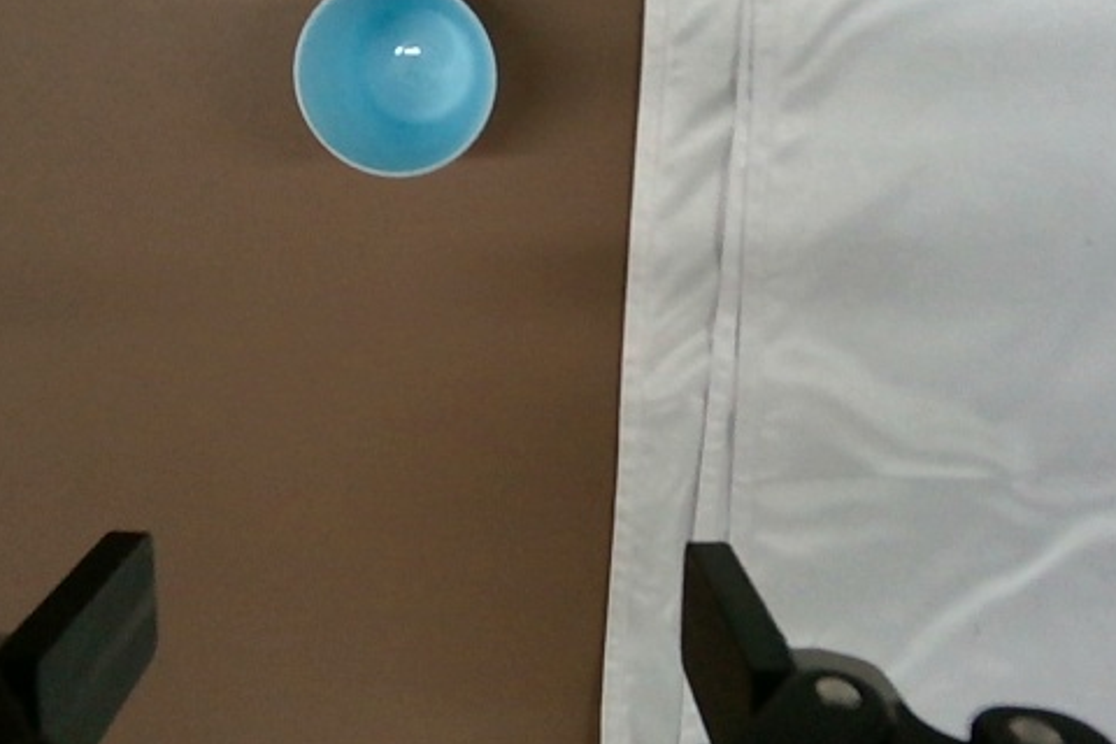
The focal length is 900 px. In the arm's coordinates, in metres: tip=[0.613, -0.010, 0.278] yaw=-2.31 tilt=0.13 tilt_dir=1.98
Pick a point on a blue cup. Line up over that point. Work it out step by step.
Blue cup: at (394, 59)
Where the gripper would land: (486, 251)
Gap right in the picture ~ -0.042 m
Gap up in the picture ~ 0.093 m
Picture right, in the arm's axes = (cos(yaw), sin(yaw)) = (cos(-2.31), sin(-2.31)) = (-0.674, -0.739)
Picture up, in the arm's axes = (-sin(yaw), cos(yaw)) = (0.739, -0.674)
Move = gap right * picture right + gap up * picture up = -0.042 * (-0.674, -0.739) + 0.093 * (0.739, -0.674) = (0.097, -0.032) m
New position = tip + move = (0.613, -0.010) + (0.097, -0.032) = (0.710, -0.042) m
Length of the move = sqrt(0.097**2 + (-0.032)**2) = 0.102 m
Already lined up (within 0.02 m)? 0.102 >= 0.02, so no
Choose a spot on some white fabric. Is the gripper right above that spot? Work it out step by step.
White fabric: at (921, 312)
Where the gripper would land: (486, 251)
Gap right in the picture ~ 0.211 m
Gap up in the picture ~ -0.032 m
Picture right, in the arm's axes = (cos(yaw), sin(yaw)) = (cos(-2.31), sin(-2.31)) = (-0.674, -0.739)
Picture up, in the arm's axes = (-sin(yaw), cos(yaw)) = (0.739, -0.674)
Move = gap right * picture right + gap up * picture up = 0.211 * (-0.674, -0.739) + (-0.032) * (0.739, -0.674) = (-0.166, -0.134) m
New position = tip + move = (0.613, -0.010) + (-0.166, -0.134) = (0.447, -0.144) m
Length of the move = sqrt((-0.166)**2 + (-0.134)**2) = 0.213 m
Lined up (within 0.02 m)? 0.213 >= 0.02, so no
